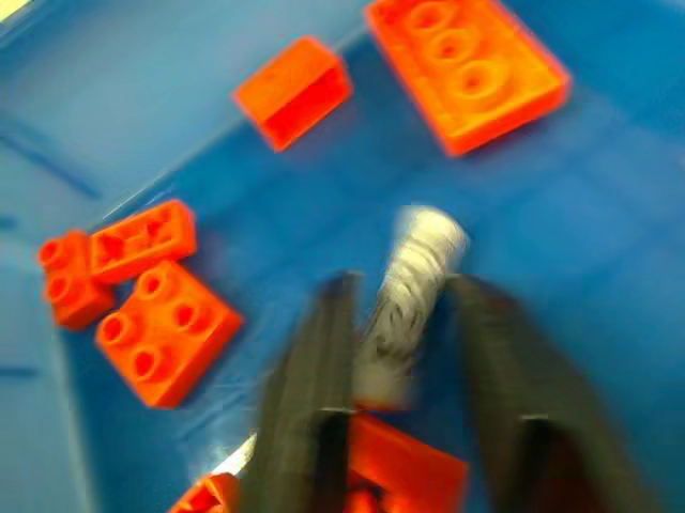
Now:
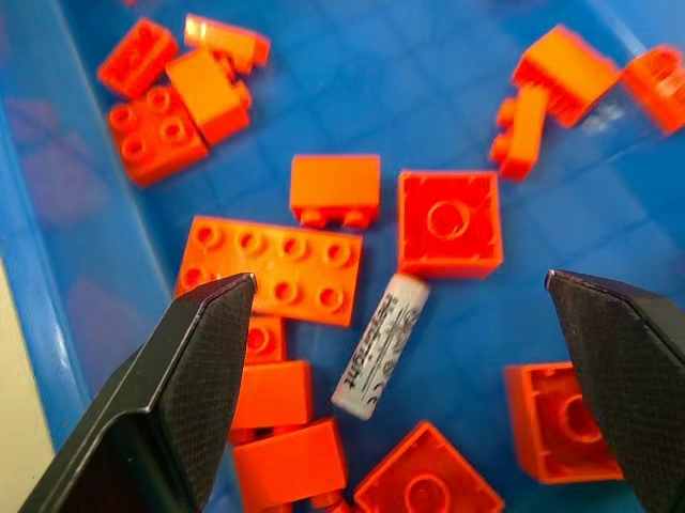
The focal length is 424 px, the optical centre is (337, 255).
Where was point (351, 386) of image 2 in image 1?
moved
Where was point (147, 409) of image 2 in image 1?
on the gripper
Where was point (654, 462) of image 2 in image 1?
on the gripper
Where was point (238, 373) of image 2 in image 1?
on the gripper
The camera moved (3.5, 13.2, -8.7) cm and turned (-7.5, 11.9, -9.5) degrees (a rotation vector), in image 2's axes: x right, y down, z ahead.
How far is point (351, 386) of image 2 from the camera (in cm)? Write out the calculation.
Match in image 1: it moved, so can't triangulate
Depth by eye ≈ 13.1 cm
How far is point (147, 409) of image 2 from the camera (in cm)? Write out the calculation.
Match in image 1: it moves with the camera, so can't triangulate
Depth by eye ≈ 5.7 cm
